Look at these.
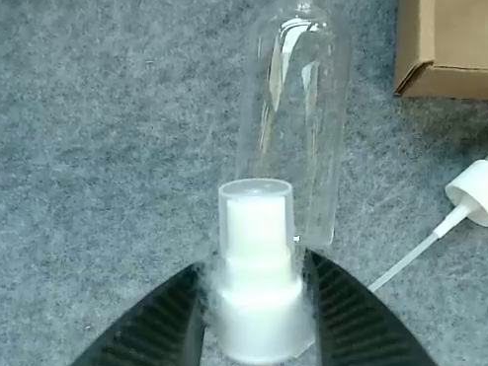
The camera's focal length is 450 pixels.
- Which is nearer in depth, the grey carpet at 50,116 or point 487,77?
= point 487,77
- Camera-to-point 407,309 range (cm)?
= 19.3
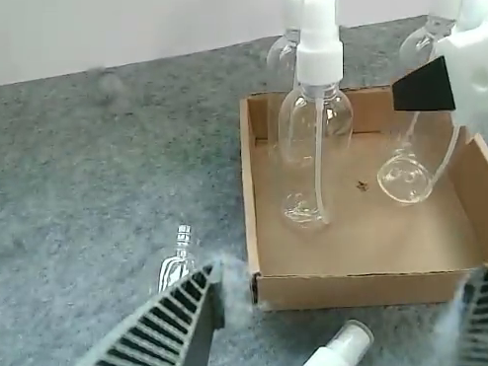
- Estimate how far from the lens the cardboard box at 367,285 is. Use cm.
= 23.5
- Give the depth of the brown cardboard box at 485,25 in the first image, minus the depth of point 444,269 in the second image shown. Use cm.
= -7.7
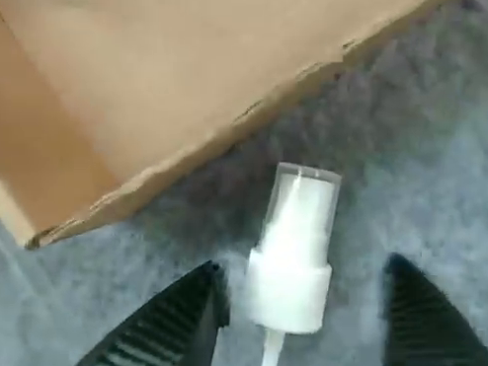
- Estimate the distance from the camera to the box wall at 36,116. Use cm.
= 12.3
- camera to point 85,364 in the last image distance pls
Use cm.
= 8.7
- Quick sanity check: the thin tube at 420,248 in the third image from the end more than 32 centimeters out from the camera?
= no
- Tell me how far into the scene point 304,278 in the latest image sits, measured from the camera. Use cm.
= 11.3
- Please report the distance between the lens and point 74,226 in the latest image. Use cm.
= 10.0
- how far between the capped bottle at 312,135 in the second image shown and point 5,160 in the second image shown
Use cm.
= 25.3
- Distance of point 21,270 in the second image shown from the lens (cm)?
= 28.6
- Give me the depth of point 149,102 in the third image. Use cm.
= 13.1
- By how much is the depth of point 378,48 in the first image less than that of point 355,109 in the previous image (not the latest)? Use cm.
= 14.1
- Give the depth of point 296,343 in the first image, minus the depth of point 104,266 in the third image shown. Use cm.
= -2.2
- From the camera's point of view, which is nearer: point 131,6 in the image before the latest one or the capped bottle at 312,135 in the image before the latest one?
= capped bottle at 312,135 in the image before the latest one
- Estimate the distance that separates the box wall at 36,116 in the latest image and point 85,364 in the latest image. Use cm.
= 6.9
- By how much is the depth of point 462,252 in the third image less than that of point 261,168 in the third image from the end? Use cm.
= 8.0
